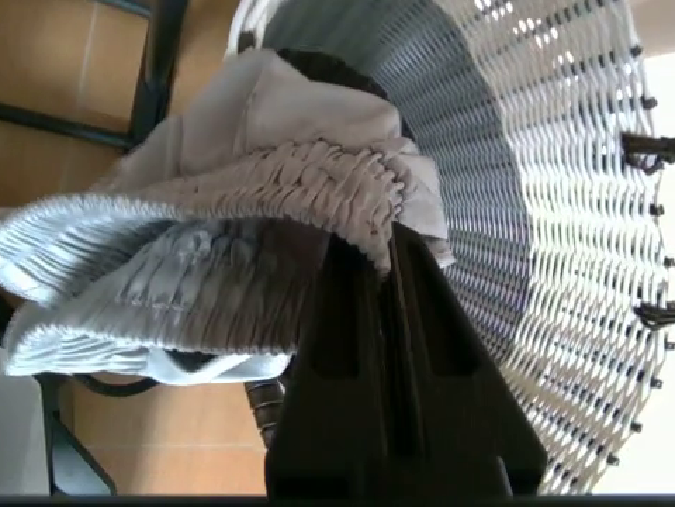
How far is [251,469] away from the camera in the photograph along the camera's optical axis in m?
0.73

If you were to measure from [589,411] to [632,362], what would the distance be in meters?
0.06

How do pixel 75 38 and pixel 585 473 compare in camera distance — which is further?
pixel 75 38

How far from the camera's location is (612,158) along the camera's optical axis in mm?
351

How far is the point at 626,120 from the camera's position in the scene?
33.0cm

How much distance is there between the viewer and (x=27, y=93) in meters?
0.52

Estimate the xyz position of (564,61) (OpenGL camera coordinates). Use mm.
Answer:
(177, 149, -350)

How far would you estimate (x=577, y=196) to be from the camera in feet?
1.31

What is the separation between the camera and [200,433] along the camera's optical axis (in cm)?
68.5

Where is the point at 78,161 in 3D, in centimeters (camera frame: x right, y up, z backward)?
(-31.1, 11.0, -54.8)

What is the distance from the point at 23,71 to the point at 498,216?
21.99 inches

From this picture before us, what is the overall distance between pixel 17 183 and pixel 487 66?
0.53 metres

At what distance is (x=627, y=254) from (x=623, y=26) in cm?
17.6

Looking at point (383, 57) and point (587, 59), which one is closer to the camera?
point (587, 59)

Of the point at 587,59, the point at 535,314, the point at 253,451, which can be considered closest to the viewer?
the point at 587,59

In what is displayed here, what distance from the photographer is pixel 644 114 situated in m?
0.32

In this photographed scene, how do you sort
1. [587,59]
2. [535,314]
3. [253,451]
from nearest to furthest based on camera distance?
[587,59], [535,314], [253,451]

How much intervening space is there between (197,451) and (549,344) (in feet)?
1.74

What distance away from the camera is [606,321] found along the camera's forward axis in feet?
1.31

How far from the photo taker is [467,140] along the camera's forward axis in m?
0.49

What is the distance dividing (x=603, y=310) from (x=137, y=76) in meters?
0.57

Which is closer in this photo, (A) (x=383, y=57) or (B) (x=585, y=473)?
(B) (x=585, y=473)

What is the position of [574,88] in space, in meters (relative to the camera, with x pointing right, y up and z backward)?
(0.188, 0.130, -0.355)
